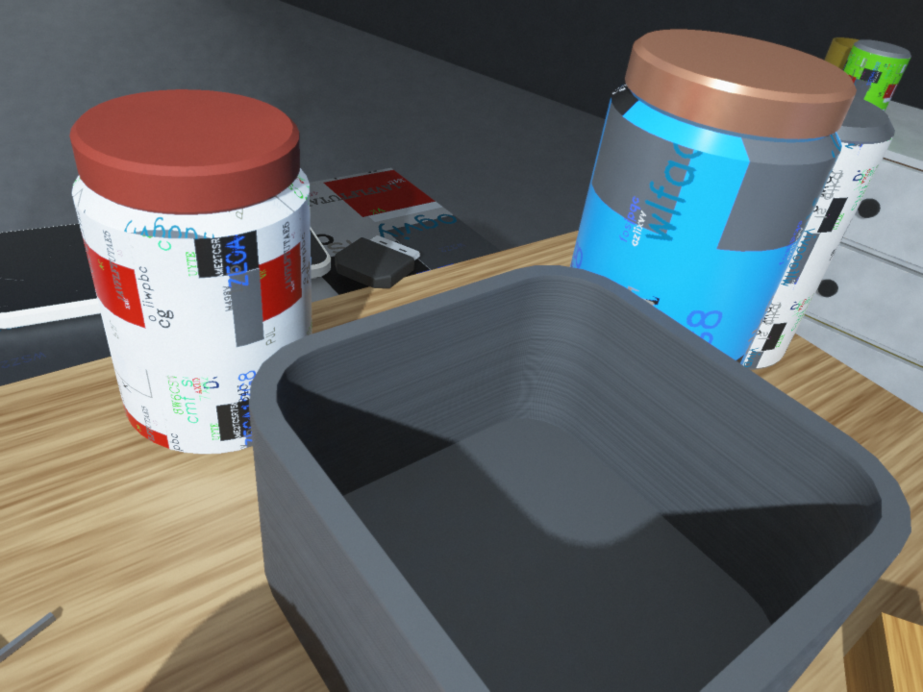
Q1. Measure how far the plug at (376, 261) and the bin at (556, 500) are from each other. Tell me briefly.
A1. That's roughly 16.8 centimetres.

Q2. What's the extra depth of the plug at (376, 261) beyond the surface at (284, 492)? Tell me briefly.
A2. Roughly 19.3 centimetres.

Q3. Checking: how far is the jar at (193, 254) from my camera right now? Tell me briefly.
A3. Its depth is about 20.6 centimetres.

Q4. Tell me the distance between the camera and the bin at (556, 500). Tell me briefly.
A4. It's about 26.1 centimetres away.

